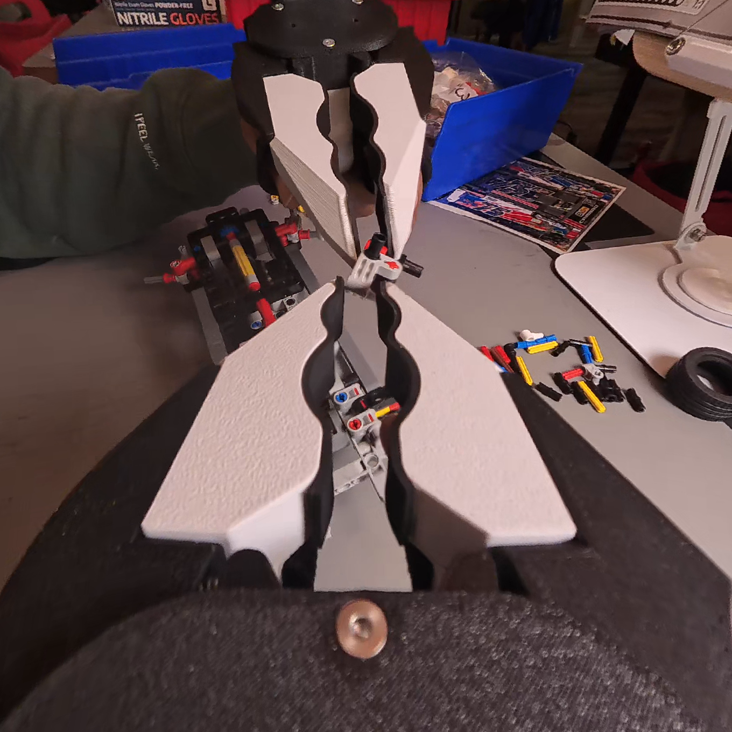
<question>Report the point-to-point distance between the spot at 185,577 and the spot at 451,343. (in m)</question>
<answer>Approximately 0.070 m</answer>
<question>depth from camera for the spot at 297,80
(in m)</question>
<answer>Approximately 0.181 m</answer>
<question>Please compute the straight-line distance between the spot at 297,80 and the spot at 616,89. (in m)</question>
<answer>Approximately 4.198 m</answer>
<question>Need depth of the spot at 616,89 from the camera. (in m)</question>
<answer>Approximately 3.224 m</answer>
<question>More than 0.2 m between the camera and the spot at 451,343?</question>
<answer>No</answer>
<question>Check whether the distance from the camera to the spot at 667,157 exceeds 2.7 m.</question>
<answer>No</answer>
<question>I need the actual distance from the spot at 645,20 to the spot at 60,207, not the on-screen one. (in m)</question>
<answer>Approximately 0.472 m</answer>
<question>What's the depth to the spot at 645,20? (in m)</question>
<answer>Approximately 0.314 m</answer>
